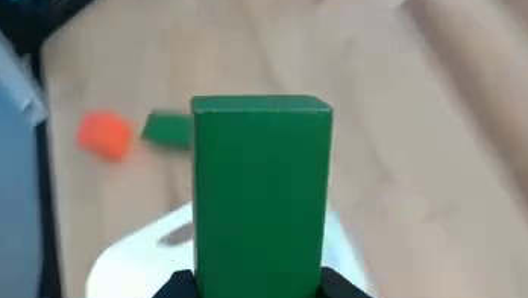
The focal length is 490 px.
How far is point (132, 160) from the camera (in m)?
0.406
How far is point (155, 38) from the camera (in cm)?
43.9
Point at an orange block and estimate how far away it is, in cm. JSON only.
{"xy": [105, 134], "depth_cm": 39.9}
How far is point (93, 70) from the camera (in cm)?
47.4
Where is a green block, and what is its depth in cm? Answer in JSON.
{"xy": [263, 136], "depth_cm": 8.5}
